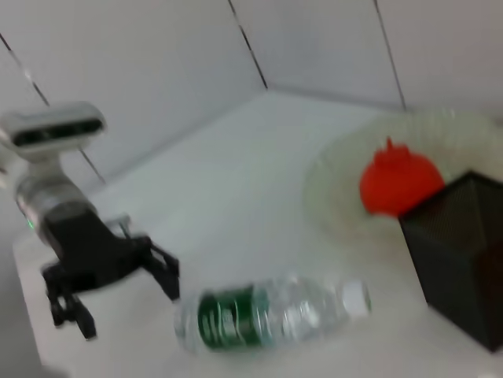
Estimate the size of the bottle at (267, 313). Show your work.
True size ≈ 18.7 cm
Opposite edges: (175, 331), (368, 295)
Size in pixels = √((368 - 175)² + (331 - 295)²) = 196 px
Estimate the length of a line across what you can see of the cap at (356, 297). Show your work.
True size ≈ 2.2 cm
Opposite edges: (343, 301), (369, 295)
Size in pixels = √((369 - 343)² + (301 - 295)²) = 27 px
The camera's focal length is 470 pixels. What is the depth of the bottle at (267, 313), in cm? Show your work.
Distance = focal length × true size / size in pixels = 470 × 18.7 / 196 = 44.8 cm
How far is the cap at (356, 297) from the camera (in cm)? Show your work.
Distance = focal length × true size / size in pixels = 470 × 2.2 / 27 = 38.3 cm
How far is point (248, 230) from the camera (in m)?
0.62
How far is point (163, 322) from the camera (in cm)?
53.3
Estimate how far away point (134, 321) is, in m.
0.55
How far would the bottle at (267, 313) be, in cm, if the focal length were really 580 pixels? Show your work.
Distance = focal length × true size / size in pixels = 580 × 18.7 / 196 = 55.3 cm
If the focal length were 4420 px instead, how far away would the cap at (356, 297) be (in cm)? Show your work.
Distance = focal length × true size / size in pixels = 4420 × 2.2 / 27 = 360.1 cm
